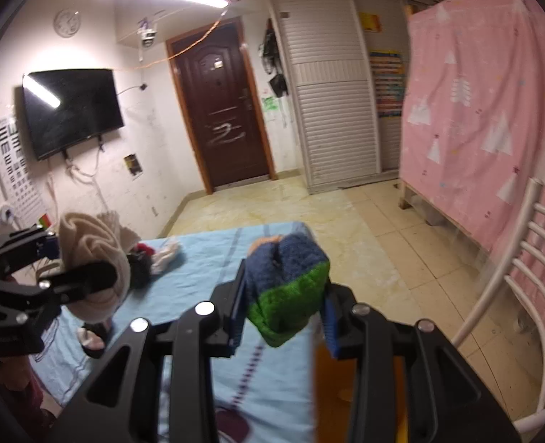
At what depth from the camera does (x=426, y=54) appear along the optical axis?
0.83 meters

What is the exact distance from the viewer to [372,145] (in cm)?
186.7

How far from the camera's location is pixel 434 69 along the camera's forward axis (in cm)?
81.4

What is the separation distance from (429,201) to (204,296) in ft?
4.68

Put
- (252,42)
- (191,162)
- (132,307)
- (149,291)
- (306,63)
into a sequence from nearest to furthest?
1. (132,307)
2. (149,291)
3. (306,63)
4. (252,42)
5. (191,162)

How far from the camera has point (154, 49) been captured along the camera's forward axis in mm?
1715

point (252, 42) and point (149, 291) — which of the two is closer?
point (149, 291)

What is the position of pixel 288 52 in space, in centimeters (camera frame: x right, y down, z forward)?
(11.6, -139.3, 143.6)

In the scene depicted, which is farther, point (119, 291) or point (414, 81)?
point (414, 81)

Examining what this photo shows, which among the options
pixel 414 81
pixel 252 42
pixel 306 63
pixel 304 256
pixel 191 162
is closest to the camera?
pixel 304 256

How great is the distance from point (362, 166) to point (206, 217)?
1639 millimetres

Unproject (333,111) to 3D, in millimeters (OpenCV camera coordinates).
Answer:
(522, -958, 1712)

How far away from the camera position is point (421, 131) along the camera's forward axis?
109.4cm

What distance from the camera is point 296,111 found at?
170.9 centimetres

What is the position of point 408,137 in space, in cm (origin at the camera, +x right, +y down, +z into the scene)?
(93.5, -57.8, 124.2)

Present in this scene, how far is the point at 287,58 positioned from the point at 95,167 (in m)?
1.71

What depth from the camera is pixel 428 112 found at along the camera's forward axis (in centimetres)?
98.7

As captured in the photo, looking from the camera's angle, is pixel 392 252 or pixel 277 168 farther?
pixel 277 168

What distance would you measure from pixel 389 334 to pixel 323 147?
6.567ft

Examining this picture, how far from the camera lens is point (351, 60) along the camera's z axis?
57.49 inches

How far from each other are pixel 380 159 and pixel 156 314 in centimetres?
221.8

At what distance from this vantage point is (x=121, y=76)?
1.36 meters

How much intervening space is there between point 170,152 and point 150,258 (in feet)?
8.17
